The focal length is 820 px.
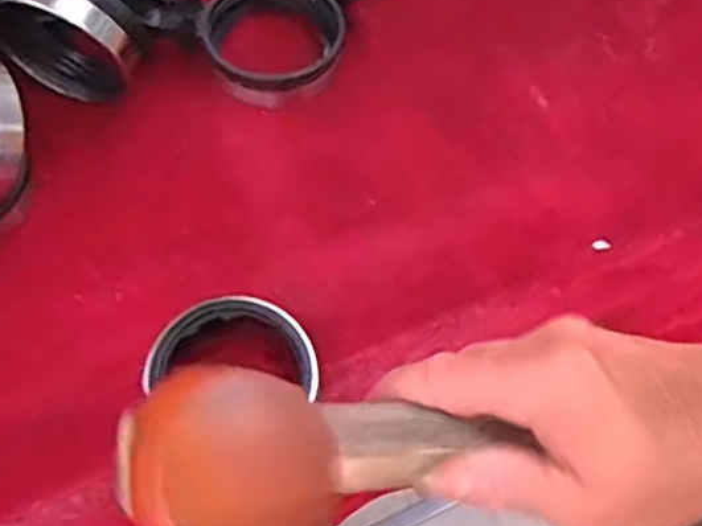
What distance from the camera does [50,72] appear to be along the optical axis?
1.344 feet

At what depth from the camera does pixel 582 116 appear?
1.383 ft

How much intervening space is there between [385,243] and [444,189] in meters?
0.041

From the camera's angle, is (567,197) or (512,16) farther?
(512,16)

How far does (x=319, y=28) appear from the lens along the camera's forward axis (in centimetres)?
43.0

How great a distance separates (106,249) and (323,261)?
101mm

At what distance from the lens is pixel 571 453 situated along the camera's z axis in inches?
10.23

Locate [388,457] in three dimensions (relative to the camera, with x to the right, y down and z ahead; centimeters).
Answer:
(1.2, 6.5, 27.1)

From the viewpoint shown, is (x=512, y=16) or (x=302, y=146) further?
(x=512, y=16)

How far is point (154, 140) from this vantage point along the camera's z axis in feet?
1.328

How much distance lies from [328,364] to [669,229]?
180mm

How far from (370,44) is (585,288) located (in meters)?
0.167

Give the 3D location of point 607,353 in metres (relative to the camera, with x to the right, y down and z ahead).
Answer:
(0.085, 0.030, 0.270)

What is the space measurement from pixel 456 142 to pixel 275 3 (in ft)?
0.403

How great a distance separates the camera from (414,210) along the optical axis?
1.299ft

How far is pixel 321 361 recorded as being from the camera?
0.360 meters

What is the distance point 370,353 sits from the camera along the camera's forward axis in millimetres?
364

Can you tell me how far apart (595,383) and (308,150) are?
0.663 ft

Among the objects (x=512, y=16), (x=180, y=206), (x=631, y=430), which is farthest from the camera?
(x=512, y=16)

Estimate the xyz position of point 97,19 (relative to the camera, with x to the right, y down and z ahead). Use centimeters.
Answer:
(-11.4, -10.9, 36.3)

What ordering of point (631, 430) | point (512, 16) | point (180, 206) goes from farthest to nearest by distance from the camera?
point (512, 16), point (180, 206), point (631, 430)

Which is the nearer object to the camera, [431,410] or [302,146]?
[431,410]

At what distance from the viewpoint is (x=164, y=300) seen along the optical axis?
1.198 feet
